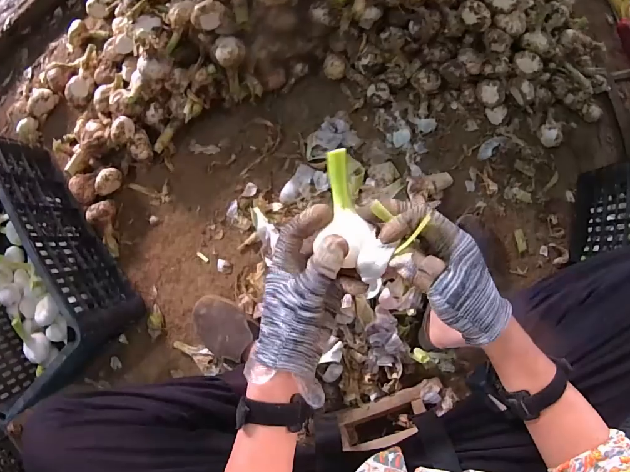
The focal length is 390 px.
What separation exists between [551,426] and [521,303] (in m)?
0.186

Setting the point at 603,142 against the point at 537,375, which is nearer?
the point at 537,375

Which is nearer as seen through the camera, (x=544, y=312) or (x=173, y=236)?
(x=544, y=312)

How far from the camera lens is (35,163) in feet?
2.019

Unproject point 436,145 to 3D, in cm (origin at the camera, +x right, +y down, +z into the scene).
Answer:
(21.3, -16.4, 64.5)

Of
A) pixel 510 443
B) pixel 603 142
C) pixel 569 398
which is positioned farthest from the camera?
pixel 603 142

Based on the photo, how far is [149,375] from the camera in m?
0.662

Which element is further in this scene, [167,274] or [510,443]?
[167,274]

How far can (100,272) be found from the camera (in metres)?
0.630

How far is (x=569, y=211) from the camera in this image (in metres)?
0.634

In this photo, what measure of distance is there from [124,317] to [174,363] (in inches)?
5.05

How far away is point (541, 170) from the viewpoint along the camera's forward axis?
0.622 metres

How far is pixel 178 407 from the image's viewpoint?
0.372 meters

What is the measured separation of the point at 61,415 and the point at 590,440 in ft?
1.814

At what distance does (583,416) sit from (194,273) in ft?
2.051

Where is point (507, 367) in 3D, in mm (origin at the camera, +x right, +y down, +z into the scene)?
(170, 109, 292)

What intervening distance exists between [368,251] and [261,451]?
7.68 inches

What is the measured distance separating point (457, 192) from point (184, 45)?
53.4cm

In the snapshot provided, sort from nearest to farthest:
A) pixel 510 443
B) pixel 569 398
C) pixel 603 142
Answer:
pixel 569 398 → pixel 510 443 → pixel 603 142

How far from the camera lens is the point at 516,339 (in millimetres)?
282

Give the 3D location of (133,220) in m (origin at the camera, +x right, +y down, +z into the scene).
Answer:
(-0.344, -0.039, 0.678)

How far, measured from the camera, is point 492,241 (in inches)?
24.32

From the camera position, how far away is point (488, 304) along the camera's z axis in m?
0.279
